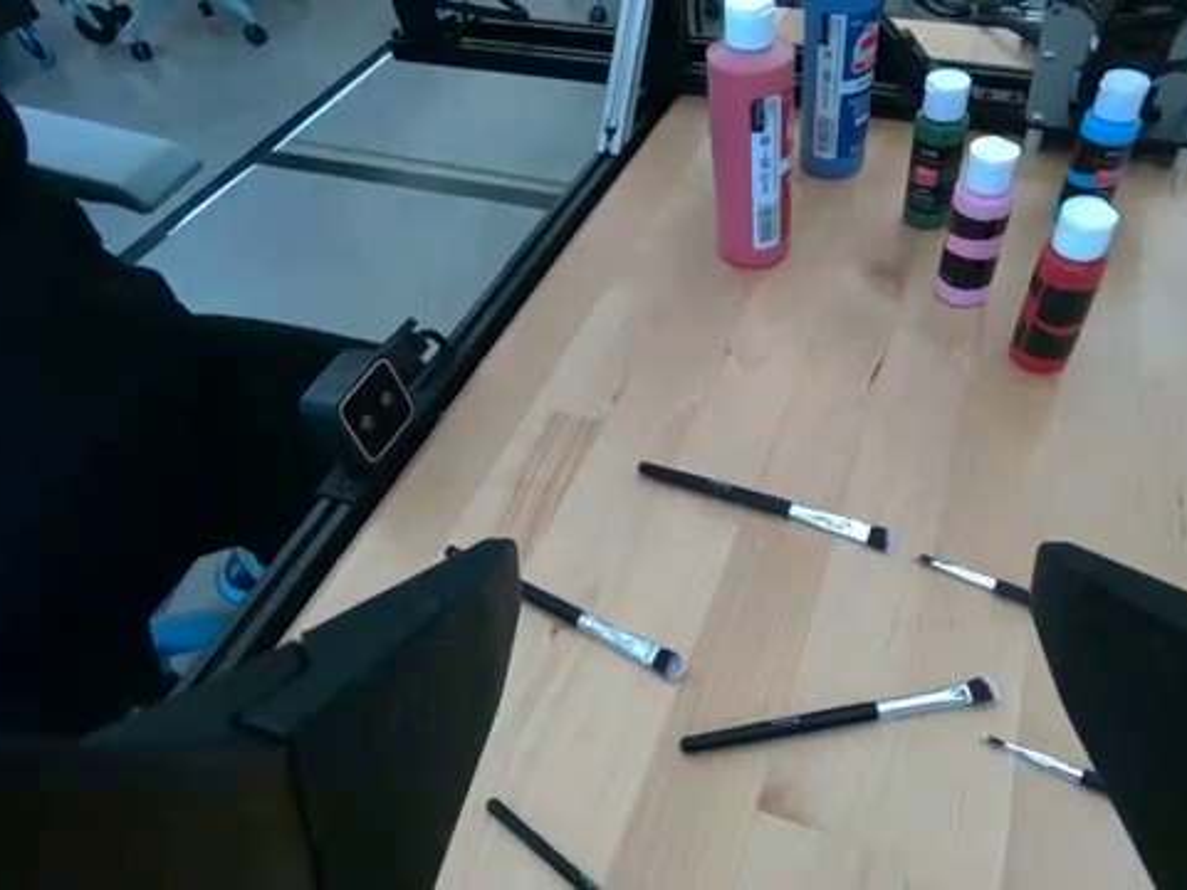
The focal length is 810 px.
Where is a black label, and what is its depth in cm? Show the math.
Pixel: (935, 159)
Edge pixels: (928, 210), (937, 147)
Span in pixels = √((937 - 928)² + (210 - 147)²) = 64 px
Actual span ≈ 4.2 cm
Distance = focal length · actual span / span in pixels = 810 · 4.2 / 64 = 53.2 cm
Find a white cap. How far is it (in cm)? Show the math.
Pixel: (1089, 218)
Edge pixels: (1073, 258), (1094, 199)
Span in pixels = √((1094 - 1073)² + (258 - 199)²) = 63 px
Actual span ≈ 3.0 cm
Distance = focal length · actual span / span in pixels = 810 · 3.0 / 63 = 38.6 cm
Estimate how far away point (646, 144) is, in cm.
65.0
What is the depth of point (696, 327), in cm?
50.2
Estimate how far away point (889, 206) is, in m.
0.575
